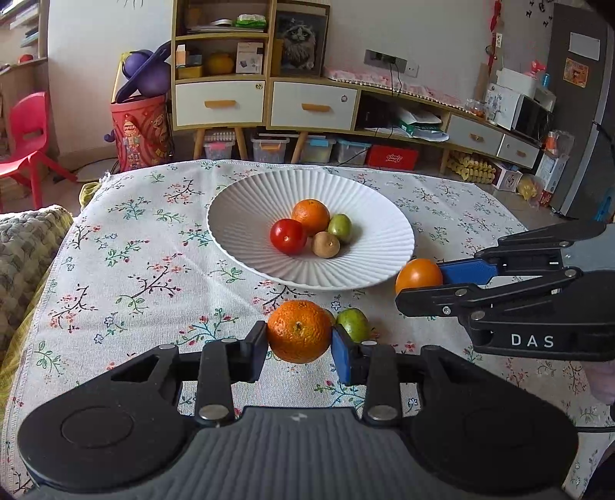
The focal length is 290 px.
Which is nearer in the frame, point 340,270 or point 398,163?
point 340,270

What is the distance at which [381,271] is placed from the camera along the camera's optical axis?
9.36 inches

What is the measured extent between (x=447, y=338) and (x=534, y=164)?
2.152 meters

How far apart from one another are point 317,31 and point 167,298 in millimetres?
1384

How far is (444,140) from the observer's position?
127.3cm

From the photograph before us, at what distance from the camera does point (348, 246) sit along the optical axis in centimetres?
30.4

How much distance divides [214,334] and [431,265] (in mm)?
166

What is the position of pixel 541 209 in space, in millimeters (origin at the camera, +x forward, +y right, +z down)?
(1506, 1779, -397)

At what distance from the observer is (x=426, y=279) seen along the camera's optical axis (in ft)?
0.540

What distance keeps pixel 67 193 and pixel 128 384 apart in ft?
4.568

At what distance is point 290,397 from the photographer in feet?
0.603

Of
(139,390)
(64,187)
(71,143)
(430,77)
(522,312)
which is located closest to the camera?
(139,390)

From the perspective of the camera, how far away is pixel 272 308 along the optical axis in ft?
0.780

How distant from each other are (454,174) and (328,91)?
3.120 feet

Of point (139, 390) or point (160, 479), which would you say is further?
point (139, 390)

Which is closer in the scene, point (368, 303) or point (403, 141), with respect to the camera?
point (368, 303)

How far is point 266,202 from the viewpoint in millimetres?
328

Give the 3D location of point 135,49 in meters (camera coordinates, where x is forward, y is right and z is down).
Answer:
(0.889, -0.761, -0.995)

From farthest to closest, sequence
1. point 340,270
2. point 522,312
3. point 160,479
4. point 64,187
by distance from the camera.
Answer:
point 64,187
point 340,270
point 522,312
point 160,479

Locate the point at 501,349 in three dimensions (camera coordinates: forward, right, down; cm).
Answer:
(9.5, 8.6, 3.6)

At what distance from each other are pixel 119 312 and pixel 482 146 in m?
1.823

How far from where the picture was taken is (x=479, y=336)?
10.4cm

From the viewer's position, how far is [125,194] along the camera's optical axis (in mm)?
327
